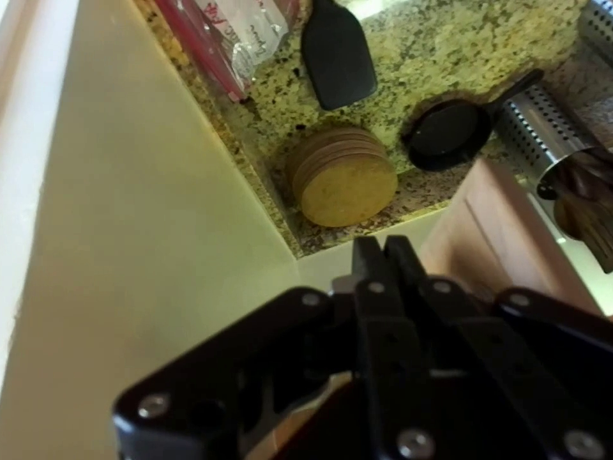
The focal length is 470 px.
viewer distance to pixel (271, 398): 112 millimetres
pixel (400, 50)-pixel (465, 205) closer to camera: Pixel (465, 205)
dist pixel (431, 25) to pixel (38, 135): 601 millimetres
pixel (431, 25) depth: 701 millimetres
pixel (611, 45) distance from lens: 695 millimetres
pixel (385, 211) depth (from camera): 901 millimetres
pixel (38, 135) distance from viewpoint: 277 millimetres
